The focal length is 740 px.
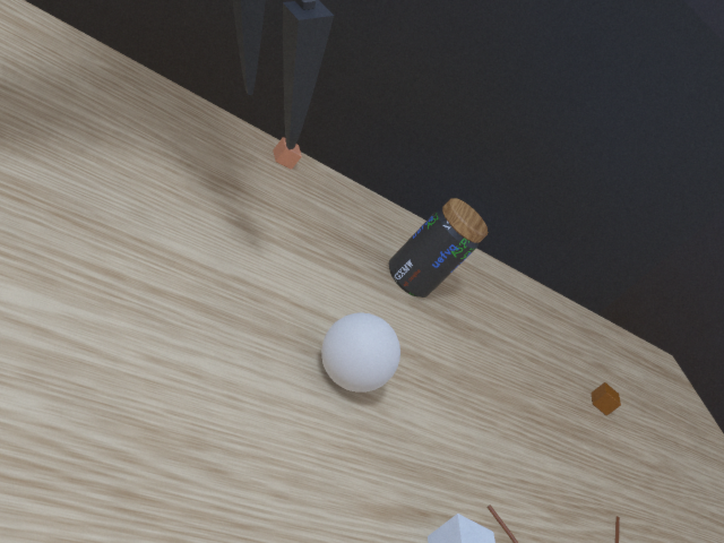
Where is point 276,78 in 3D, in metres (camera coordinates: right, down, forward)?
(-0.121, -0.275, 1.054)

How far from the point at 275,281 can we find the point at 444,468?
22.6cm

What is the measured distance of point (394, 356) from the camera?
0.61 m

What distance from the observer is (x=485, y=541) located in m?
0.55

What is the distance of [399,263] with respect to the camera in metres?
0.83

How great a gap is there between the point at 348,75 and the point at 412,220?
242 mm

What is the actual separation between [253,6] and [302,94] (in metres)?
0.09

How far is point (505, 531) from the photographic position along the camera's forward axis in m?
0.64

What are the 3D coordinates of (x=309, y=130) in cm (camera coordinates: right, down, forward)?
(-8.0, -21.3, 112.1)

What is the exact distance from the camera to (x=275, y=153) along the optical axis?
85.9 centimetres

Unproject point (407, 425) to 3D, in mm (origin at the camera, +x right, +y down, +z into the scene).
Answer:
(41, 137, 659)

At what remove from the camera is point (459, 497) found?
0.64 m

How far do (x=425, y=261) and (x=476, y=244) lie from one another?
0.06 metres

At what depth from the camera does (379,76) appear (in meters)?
1.08

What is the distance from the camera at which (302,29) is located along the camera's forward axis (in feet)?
1.55

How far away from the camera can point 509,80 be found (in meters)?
1.13

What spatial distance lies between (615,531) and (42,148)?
2.166 feet

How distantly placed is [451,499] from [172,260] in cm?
30.7

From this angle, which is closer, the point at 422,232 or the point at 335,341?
the point at 335,341
